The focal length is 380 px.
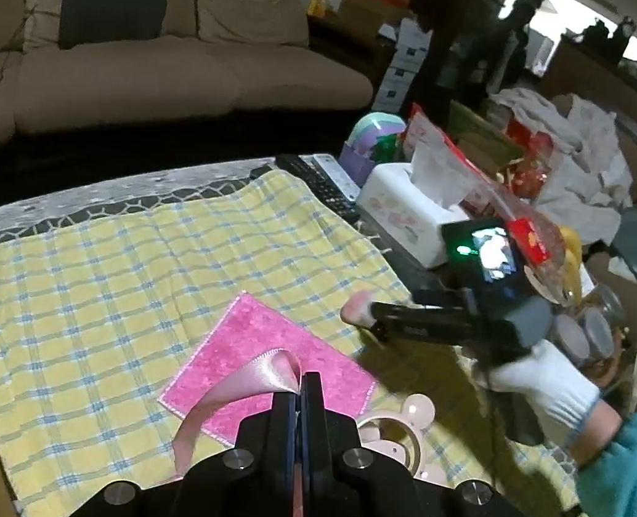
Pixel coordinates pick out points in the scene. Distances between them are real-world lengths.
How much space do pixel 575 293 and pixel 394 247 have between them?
341 millimetres

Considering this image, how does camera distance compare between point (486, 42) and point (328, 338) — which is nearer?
point (328, 338)

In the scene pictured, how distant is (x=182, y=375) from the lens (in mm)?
318

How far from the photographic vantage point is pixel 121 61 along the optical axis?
861 mm

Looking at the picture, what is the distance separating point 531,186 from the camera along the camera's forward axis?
66.0 cm

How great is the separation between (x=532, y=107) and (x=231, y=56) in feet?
3.749

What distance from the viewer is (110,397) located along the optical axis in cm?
27.9

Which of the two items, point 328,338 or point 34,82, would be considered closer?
point 328,338

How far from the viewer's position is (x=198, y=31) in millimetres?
1220

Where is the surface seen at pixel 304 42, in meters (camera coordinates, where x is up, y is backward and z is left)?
(0.964, -1.497, 0.048)

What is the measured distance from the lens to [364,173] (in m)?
0.672

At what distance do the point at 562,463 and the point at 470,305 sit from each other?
328 millimetres

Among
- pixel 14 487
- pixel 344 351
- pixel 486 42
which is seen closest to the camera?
pixel 14 487

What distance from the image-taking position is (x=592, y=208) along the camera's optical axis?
43.86 inches

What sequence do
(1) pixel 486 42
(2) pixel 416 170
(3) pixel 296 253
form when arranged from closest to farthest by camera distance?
(3) pixel 296 253, (2) pixel 416 170, (1) pixel 486 42

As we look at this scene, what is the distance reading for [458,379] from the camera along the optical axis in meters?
0.420

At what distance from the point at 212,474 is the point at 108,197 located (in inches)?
19.11

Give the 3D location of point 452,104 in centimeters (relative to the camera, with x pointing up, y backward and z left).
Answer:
(28.9, -64.1, -25.2)

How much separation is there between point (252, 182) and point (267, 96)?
66.4cm

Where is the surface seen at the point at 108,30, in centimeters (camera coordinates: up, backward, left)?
(74.1, -91.1, 64.2)

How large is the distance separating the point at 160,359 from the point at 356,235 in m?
0.317

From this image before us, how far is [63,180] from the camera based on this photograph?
82.2 centimetres

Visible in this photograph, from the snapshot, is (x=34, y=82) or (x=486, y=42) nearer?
(x=34, y=82)
